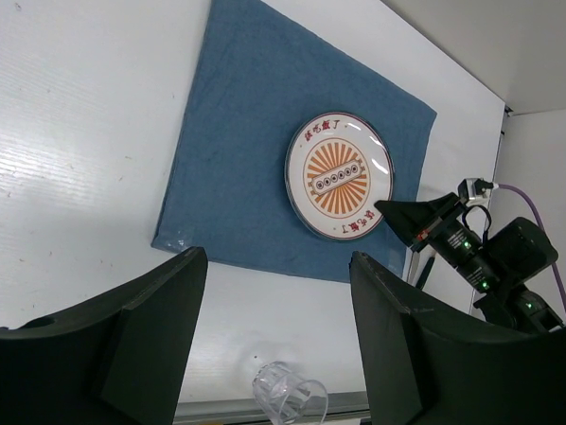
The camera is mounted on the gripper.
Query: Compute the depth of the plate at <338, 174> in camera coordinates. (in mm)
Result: I'd say 576 mm.
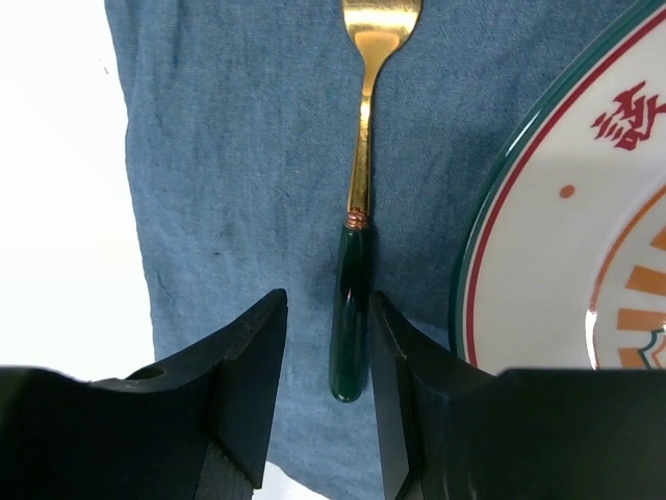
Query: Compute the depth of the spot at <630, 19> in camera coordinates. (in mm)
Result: I'd say 82 mm.
